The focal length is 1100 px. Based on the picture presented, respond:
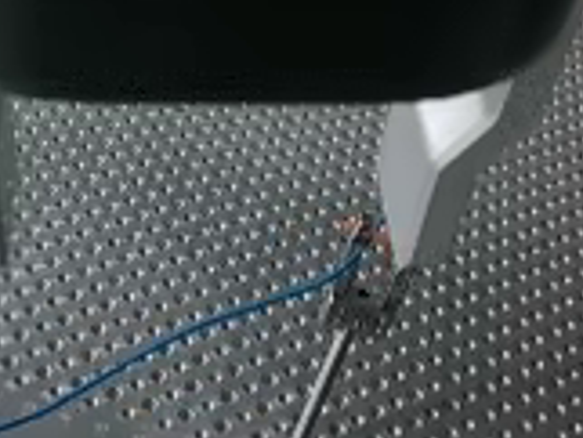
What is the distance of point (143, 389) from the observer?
0.59 meters

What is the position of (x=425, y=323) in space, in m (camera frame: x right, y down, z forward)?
(0.079, 0.063, 0.682)

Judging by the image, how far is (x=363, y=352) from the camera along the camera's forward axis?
25.69 inches

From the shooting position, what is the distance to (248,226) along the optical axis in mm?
705

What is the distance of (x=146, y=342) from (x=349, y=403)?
11.7cm

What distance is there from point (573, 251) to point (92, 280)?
325mm

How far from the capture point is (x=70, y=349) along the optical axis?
599mm

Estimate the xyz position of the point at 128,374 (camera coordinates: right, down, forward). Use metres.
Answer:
(-0.088, 0.085, 0.597)

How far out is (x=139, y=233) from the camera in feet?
2.22

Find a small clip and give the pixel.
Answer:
(363, 266)

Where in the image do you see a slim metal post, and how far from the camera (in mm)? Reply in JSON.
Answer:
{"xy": [327, 374], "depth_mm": 534}

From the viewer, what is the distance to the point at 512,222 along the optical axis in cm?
77.3

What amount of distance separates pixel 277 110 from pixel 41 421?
32.7cm

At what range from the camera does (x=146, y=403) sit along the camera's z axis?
58.7cm

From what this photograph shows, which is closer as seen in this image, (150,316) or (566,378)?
(150,316)

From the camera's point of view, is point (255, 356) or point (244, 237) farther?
point (244, 237)

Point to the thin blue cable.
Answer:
[66,396]

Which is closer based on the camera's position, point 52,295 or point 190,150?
point 52,295

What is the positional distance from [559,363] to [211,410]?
0.719 ft

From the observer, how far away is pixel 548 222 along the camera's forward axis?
30.80 inches
